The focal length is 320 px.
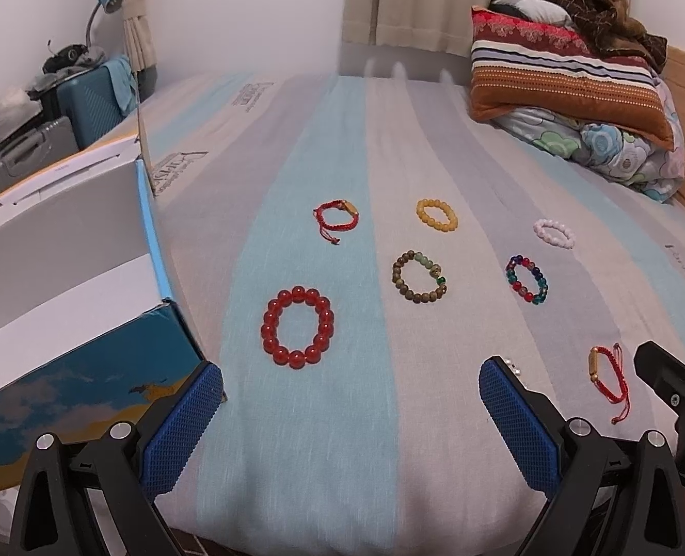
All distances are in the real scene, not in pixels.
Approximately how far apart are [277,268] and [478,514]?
0.288 metres

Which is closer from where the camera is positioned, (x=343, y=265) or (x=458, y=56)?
(x=343, y=265)

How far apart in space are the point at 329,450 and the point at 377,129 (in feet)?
2.238

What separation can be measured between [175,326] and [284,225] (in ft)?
0.804

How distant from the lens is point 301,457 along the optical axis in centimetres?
19.6

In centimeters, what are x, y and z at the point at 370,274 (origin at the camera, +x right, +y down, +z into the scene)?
(2.8, -0.4, 32.2)

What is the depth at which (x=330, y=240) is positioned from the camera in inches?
14.05

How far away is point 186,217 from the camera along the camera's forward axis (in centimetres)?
39.4

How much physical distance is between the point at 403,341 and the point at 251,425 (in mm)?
144

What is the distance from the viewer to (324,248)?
34.7 centimetres

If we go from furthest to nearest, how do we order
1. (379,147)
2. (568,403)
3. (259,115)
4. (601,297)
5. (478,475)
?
(259,115) > (379,147) > (601,297) > (568,403) > (478,475)

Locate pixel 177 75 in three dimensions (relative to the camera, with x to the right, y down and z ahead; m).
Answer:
(-0.714, -0.867, 1.023)

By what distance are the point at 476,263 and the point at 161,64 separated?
144.9cm

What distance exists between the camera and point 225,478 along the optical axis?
0.590ft

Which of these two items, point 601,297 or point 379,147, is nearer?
point 601,297

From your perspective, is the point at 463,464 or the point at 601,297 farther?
the point at 601,297

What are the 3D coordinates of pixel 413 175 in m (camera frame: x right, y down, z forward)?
(0.120, -0.173, 0.508)

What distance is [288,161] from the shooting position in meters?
0.533

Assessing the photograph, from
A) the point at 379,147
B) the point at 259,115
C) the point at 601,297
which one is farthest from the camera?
the point at 259,115

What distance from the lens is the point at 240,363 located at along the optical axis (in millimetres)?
248

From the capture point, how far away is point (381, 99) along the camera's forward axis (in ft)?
2.879

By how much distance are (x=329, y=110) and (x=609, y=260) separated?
761mm

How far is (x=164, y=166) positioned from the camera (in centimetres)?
53.7
